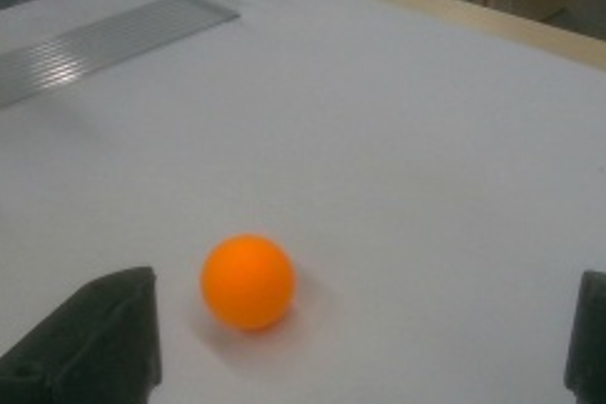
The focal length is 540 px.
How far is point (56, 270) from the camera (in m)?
0.274
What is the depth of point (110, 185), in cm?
32.3
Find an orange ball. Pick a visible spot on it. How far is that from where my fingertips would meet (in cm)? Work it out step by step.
Where the fingertips would meet: pixel (355, 300), depth ~ 11.2 cm
Orange ball: pixel (245, 275), depth ~ 21.8 cm
Forward = object depth - fingertip depth = 21.8 - 11.2 = 10.6 cm
Right of the fingertips ~ -3.6 cm
Down from the fingertips ~ -0.2 cm
Distance = sqrt(forward**2 + right**2 + down**2) = sqrt(10.6**2 + (-3.6)**2 + (-0.2)**2) = 11.2 cm
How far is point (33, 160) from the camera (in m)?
0.345
